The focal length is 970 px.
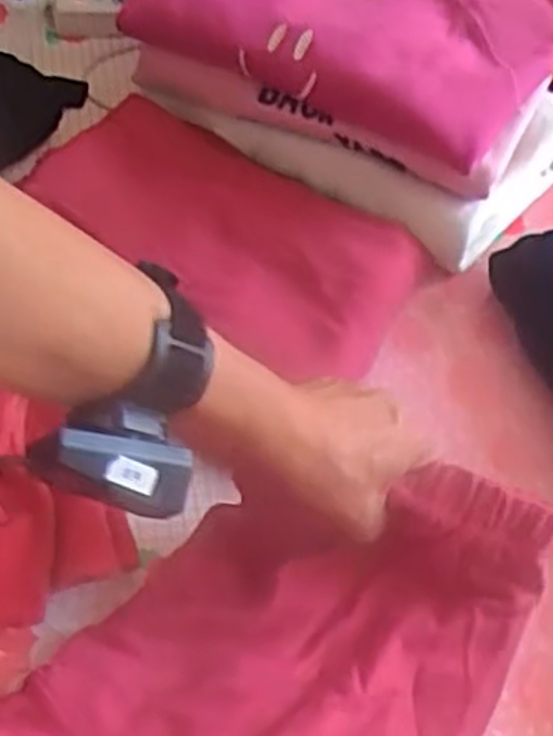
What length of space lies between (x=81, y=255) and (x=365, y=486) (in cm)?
21.5

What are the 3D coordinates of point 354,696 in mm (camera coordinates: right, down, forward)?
(45, 190, 557)

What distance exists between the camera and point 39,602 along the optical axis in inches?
22.51

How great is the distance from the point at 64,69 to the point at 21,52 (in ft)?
0.15

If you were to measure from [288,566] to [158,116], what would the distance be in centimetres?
42.2

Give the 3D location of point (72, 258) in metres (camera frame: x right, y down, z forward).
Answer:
(-0.080, -0.043, 0.376)

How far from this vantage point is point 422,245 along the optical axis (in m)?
0.80

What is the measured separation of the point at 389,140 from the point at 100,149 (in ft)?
0.78

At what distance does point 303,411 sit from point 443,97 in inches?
14.19

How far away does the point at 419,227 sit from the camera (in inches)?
31.51

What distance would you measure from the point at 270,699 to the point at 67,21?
2.292ft

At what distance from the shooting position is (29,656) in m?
0.57

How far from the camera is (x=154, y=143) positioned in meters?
0.81

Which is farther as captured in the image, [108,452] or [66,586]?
[66,586]

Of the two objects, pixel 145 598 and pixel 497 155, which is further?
pixel 497 155

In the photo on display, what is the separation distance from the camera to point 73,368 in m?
0.40

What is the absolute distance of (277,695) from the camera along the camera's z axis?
21.73 inches

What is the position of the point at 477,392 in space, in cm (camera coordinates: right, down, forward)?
(15.3, 1.9, 74.6)

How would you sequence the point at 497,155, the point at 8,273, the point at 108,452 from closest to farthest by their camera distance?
the point at 8,273, the point at 108,452, the point at 497,155

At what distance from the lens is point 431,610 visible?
577mm

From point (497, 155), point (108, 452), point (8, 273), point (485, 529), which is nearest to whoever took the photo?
point (8, 273)

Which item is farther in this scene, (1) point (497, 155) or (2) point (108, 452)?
(1) point (497, 155)

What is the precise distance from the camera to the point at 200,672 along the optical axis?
0.56 m
